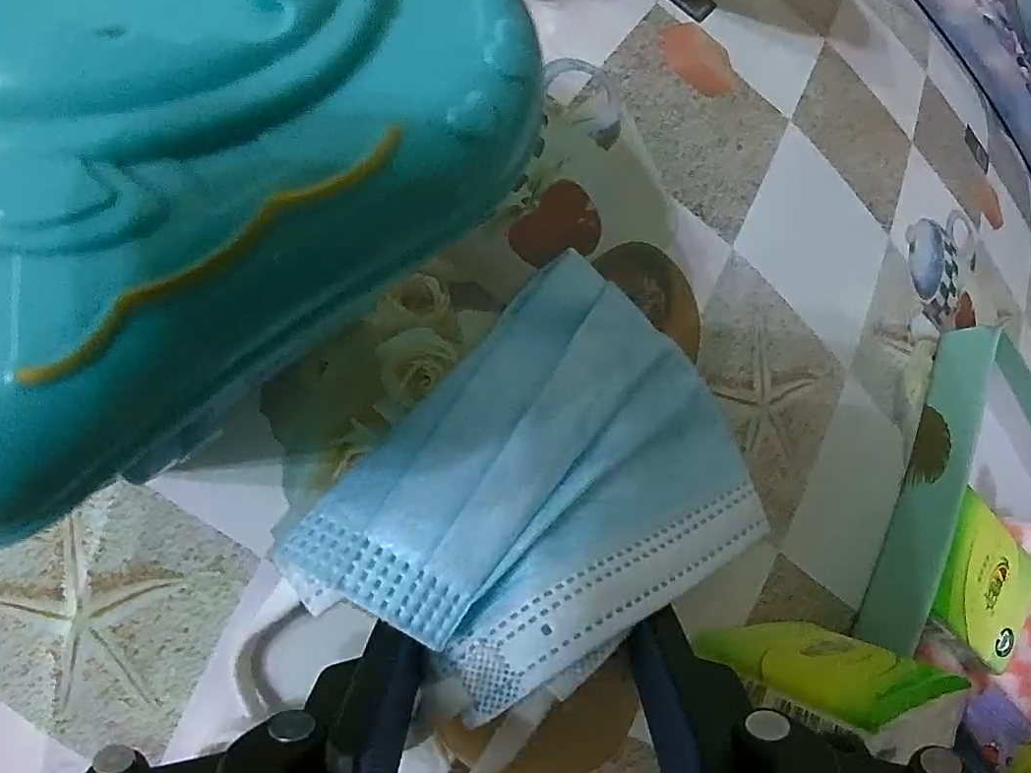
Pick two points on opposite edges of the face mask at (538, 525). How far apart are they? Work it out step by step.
Real span ≈ 5.8 cm
Opposite edges: (419, 403), (635, 624)
Span in the image = sqrt((635 - 419)^2 + (624 - 403)^2) = 309 px
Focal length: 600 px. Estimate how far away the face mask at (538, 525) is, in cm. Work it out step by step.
Depth = focal length * real span / span in the image = 600 * 5.8 / 309 = 11.3 cm
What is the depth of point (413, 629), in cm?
9.9
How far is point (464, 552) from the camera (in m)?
0.103
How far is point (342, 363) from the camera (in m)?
0.124
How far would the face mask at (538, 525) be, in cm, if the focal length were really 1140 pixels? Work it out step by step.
Depth = focal length * real span / span in the image = 1140 * 5.8 / 309 = 21.4 cm
